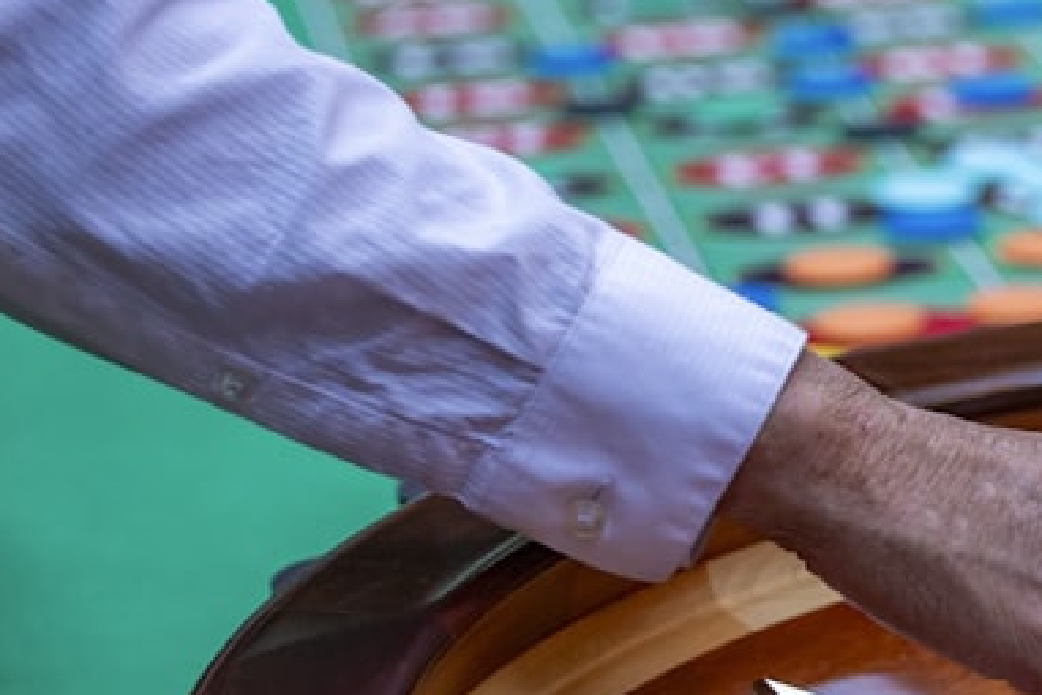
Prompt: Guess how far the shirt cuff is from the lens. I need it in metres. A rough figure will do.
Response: About 1.7 m from the camera.

